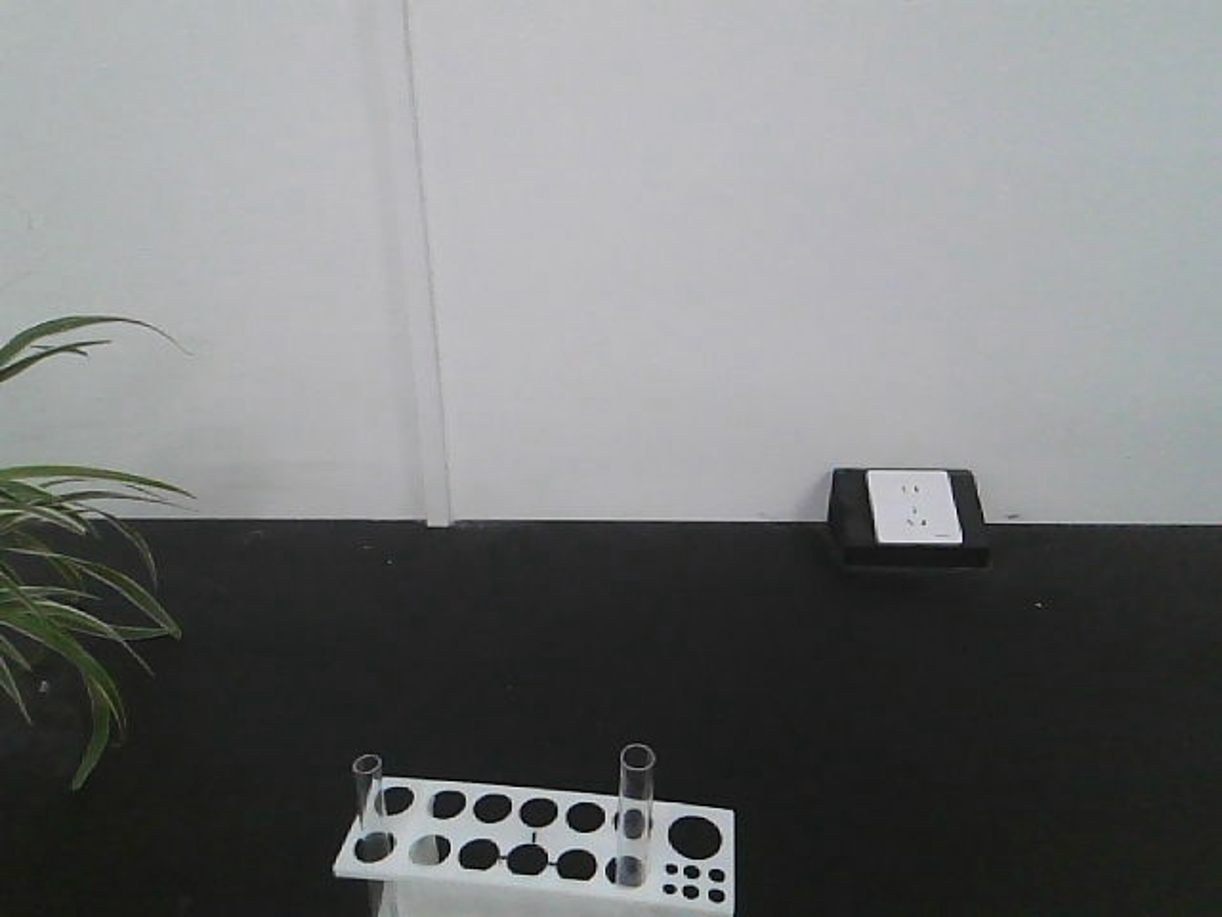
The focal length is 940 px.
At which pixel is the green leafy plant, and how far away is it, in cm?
(52, 558), 79.9 cm
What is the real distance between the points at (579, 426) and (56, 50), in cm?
59.9
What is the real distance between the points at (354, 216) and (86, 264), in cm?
27.9
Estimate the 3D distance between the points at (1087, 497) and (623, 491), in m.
0.510
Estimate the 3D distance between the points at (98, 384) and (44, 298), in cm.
10.0
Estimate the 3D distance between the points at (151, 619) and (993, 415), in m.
0.871
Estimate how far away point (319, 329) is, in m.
0.968
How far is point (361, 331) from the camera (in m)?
0.965
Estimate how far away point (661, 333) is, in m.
0.962
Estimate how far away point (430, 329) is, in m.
0.953
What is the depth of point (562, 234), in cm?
92.0
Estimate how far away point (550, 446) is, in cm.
102.1
